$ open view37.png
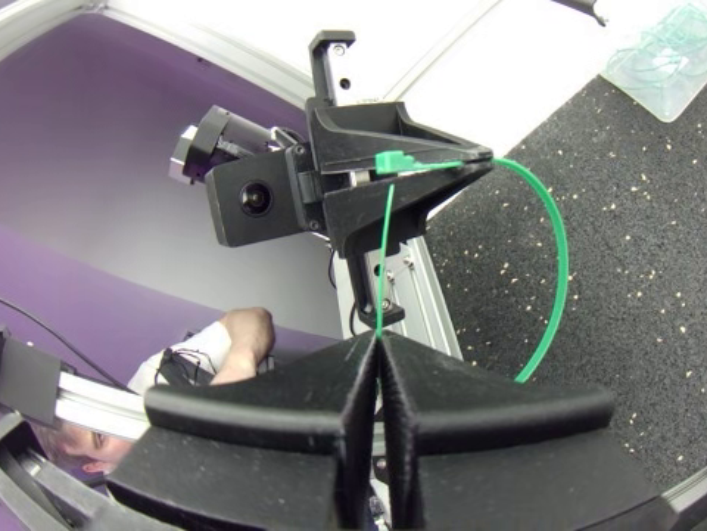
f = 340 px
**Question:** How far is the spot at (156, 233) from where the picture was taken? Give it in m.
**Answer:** 1.45

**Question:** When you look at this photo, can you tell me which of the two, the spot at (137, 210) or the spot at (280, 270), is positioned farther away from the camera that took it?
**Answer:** spot at (280, 270)

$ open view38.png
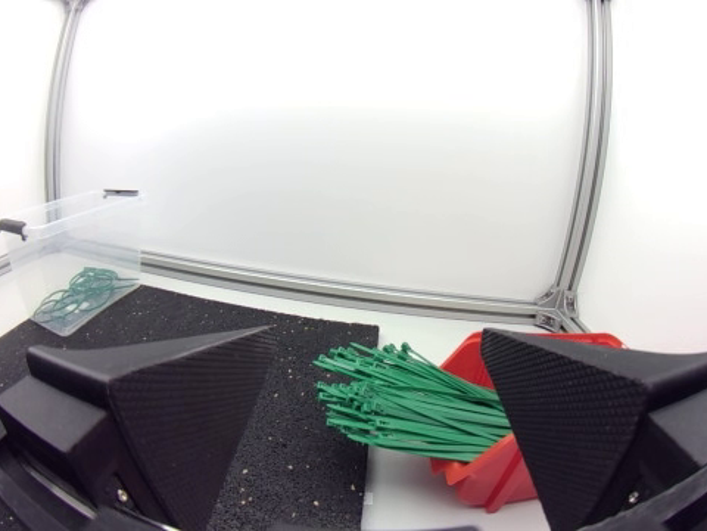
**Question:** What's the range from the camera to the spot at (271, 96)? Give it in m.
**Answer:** 0.57

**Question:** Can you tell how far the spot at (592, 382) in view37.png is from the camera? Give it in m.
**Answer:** 0.24

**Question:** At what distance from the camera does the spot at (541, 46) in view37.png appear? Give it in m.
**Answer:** 0.40

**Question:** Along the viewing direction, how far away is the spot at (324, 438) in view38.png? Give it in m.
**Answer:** 0.31

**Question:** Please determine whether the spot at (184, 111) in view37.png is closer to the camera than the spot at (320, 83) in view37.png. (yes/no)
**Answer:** no

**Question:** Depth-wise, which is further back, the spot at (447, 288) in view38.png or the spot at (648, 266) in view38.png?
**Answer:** spot at (447, 288) in view38.png

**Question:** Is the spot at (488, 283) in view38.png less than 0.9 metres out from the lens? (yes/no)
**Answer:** yes

